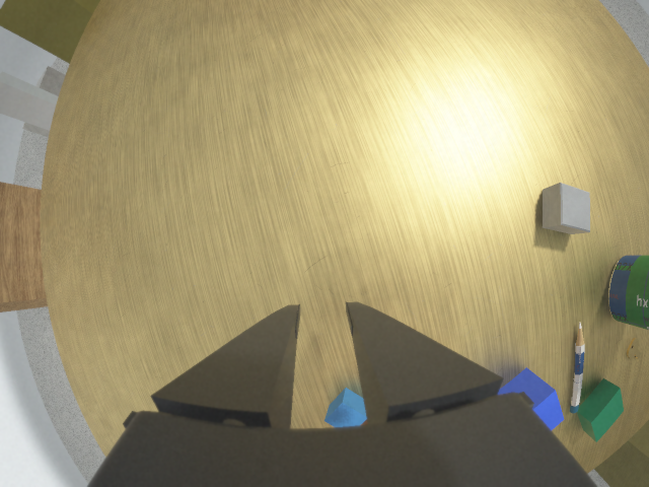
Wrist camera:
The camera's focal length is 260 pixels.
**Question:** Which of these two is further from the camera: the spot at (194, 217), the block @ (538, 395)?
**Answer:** The spot at (194, 217)

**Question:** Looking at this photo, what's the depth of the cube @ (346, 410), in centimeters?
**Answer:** 15.6 centimeters

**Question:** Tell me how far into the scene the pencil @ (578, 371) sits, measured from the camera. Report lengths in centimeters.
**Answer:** 13.1 centimeters

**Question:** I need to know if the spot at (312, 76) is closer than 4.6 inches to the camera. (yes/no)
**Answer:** No

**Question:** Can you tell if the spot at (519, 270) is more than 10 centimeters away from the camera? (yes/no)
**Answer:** Yes

